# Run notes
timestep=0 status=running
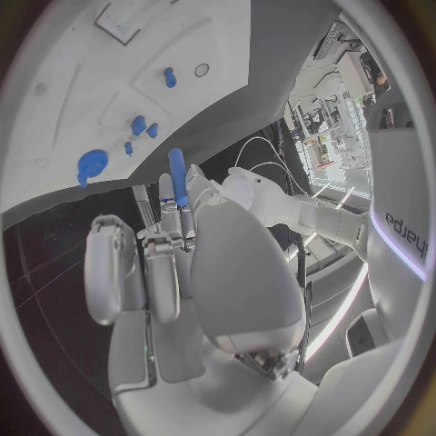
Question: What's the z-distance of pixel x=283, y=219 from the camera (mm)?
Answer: 339

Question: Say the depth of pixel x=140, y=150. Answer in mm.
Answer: 246

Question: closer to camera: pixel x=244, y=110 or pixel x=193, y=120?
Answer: pixel x=193, y=120

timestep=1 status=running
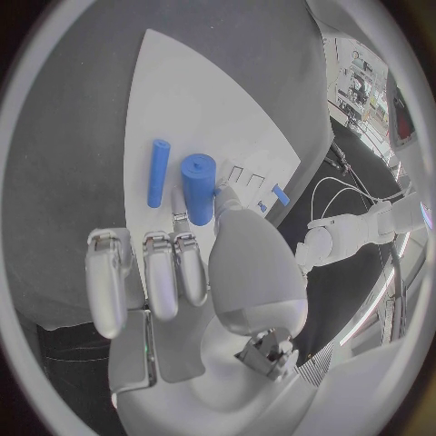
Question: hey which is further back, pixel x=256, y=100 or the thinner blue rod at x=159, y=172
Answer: pixel x=256, y=100

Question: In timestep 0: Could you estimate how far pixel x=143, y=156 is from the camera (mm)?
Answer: 281

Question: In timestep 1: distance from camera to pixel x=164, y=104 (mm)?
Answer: 73

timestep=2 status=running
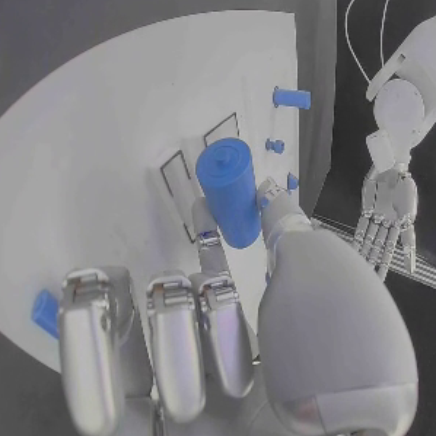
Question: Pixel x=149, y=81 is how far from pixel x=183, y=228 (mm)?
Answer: 87

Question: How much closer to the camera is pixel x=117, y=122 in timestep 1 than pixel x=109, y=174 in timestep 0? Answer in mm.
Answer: 173

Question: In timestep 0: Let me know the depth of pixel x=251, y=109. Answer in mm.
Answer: 326

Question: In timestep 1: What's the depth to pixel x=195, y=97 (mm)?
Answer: 82

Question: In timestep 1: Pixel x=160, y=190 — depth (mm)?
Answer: 101

